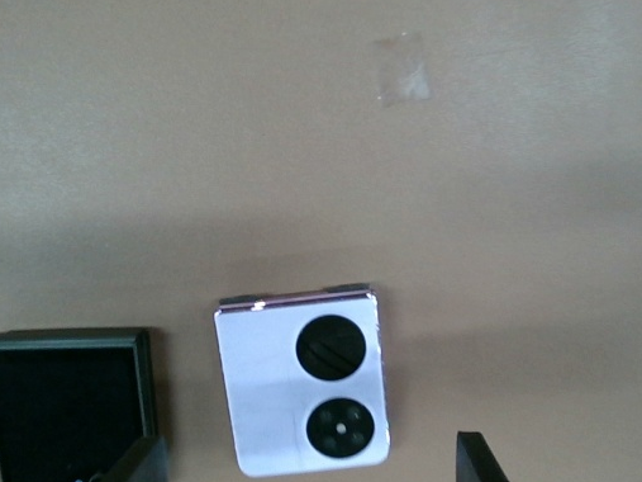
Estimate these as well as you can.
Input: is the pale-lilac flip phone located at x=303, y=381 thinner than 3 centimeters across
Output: no
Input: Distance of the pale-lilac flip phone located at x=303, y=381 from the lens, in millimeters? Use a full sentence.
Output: In this image, the depth of the pale-lilac flip phone located at x=303, y=381 is roughly 231 millimeters.
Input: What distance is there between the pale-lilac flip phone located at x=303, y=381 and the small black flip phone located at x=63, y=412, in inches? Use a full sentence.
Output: The distance of the pale-lilac flip phone located at x=303, y=381 from the small black flip phone located at x=63, y=412 is about 4.5 inches.
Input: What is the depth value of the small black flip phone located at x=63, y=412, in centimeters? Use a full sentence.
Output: The estimated depth of the small black flip phone located at x=63, y=412 from the camera is 23.1 centimeters.
